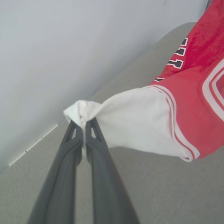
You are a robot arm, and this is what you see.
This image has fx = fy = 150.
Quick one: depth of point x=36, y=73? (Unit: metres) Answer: 0.451
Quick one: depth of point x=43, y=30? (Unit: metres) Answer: 0.384
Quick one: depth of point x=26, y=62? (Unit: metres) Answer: 0.406
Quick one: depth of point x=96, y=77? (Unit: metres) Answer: 0.629
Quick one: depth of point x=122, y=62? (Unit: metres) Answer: 0.673
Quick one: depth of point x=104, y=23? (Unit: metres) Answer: 0.500
